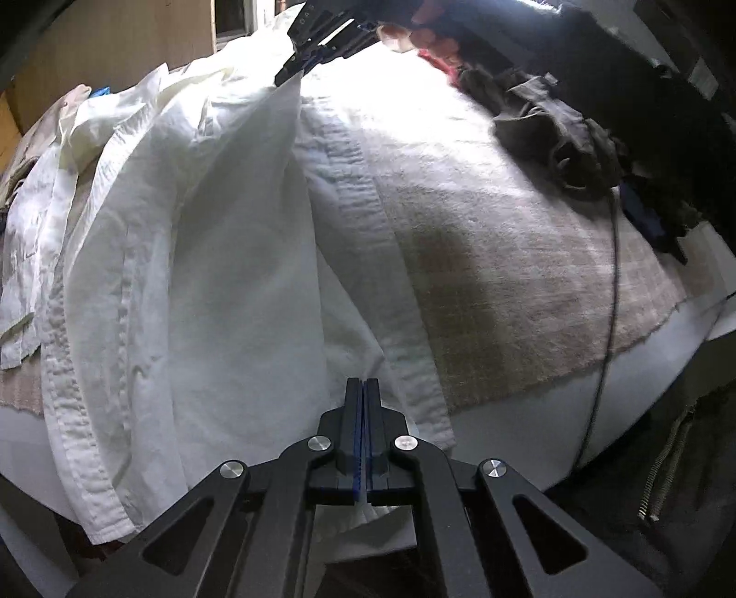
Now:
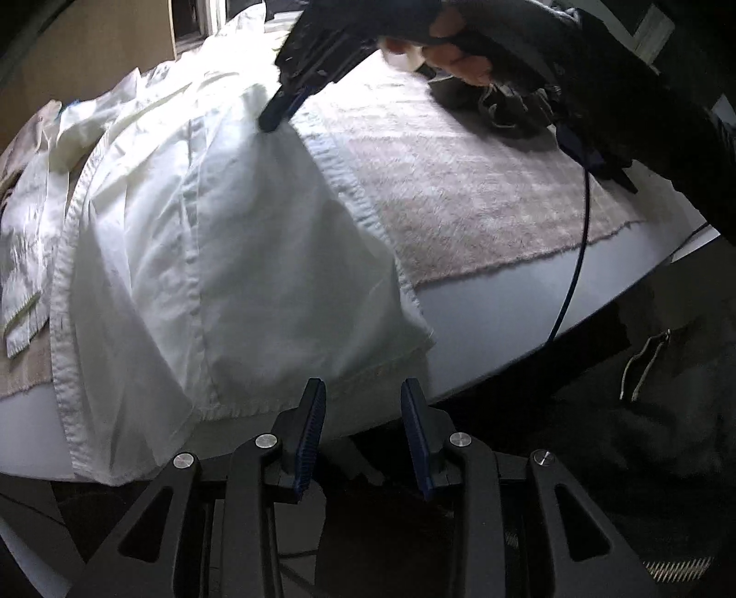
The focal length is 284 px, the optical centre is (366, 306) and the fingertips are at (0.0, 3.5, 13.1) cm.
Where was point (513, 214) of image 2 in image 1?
[575, 309]
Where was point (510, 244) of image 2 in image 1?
[567, 351]
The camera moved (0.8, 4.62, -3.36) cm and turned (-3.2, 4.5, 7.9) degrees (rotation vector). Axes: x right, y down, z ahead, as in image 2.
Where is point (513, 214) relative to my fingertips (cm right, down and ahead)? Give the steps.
In image 1: (575, 309)
Lens distortion: too large to triangulate
Depth by eye ≈ 18.7 cm
Right of the camera ≈ 11.2 cm
Down from the camera ≈ -7.0 cm
Offset = (right, down, depth) − fingertips = (11.2, -7.0, 18.7) − (0.0, 3.5, 13.1) = (11.2, -10.5, 5.6) cm
Between the fingers? no
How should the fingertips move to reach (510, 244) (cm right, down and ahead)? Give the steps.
In image 1: (567, 351)
Lens distortion: too large to triangulate
Depth by eye ≈ 17.7 cm
Right of the camera ≈ 10.1 cm
Down from the camera ≈ -4.4 cm
Offset = (right, down, depth) − fingertips = (10.1, -4.4, 17.7) − (0.0, 3.5, 13.1) = (10.1, -7.9, 4.6) cm
Between the fingers? no
